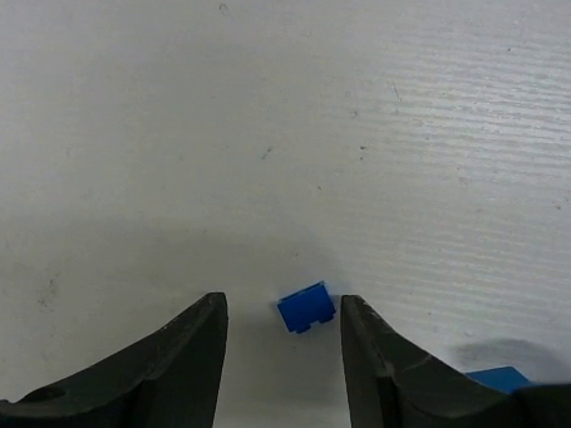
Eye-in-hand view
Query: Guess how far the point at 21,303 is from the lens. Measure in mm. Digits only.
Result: 161
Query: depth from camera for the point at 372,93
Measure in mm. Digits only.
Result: 150
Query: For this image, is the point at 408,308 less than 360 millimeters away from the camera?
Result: yes
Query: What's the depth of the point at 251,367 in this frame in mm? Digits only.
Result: 155
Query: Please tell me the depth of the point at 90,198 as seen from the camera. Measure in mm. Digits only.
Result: 158
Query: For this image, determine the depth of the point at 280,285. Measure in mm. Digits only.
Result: 153
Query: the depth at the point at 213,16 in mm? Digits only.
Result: 154
